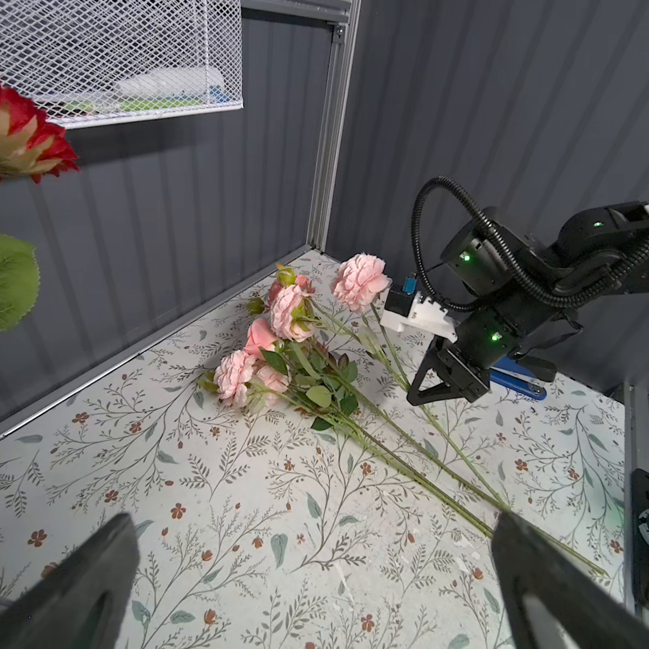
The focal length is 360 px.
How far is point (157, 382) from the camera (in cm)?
56.1
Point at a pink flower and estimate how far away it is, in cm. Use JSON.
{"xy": [362, 280], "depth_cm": 45.3}
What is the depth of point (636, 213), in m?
0.331
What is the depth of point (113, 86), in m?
0.357
